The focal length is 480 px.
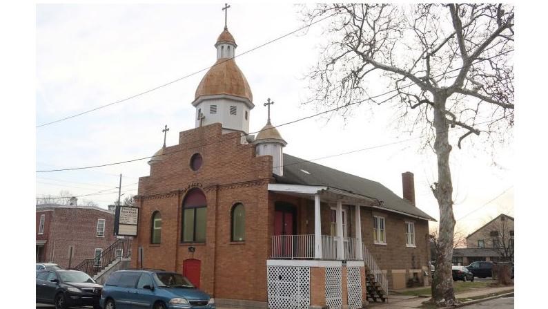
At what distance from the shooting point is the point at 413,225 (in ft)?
107

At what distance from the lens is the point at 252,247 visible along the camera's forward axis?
19.2m

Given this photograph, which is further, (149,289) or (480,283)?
(480,283)

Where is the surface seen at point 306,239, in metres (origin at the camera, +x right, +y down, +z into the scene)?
(1.32, 3.43, 19.30)

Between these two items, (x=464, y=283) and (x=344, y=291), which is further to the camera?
(x=464, y=283)

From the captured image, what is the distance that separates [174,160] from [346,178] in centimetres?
1323

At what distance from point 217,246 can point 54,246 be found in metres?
30.2

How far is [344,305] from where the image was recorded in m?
18.4

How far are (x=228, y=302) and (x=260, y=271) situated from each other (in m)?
2.07

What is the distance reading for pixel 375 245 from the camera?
87.5ft

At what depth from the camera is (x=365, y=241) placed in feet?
83.4

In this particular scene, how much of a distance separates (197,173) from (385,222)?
12376mm

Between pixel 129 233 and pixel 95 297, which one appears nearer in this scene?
pixel 95 297

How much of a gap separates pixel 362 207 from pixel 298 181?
21.9 feet

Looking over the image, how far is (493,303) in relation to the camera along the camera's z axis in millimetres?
19562

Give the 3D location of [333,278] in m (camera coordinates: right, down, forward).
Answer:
(2.27, 4.73, 18.20)

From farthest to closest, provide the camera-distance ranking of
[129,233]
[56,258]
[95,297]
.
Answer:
1. [56,258]
2. [129,233]
3. [95,297]

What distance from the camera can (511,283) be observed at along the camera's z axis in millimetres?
31672

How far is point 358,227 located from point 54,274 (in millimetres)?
12705

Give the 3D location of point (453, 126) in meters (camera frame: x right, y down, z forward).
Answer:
(7.96, -1.22, 21.19)

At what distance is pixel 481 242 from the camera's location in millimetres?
74062

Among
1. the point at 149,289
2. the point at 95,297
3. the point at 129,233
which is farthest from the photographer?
the point at 129,233

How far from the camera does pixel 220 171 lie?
68.7ft
